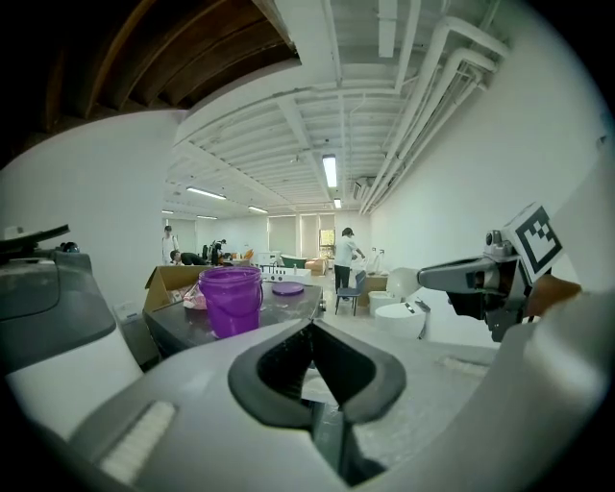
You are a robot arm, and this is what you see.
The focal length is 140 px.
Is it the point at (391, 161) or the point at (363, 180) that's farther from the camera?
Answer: point at (363, 180)
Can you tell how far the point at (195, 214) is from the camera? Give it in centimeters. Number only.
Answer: 404
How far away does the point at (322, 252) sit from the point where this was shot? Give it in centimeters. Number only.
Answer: 478
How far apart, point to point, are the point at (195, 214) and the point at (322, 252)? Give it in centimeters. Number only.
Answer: 443
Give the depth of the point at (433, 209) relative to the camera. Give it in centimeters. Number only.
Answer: 147
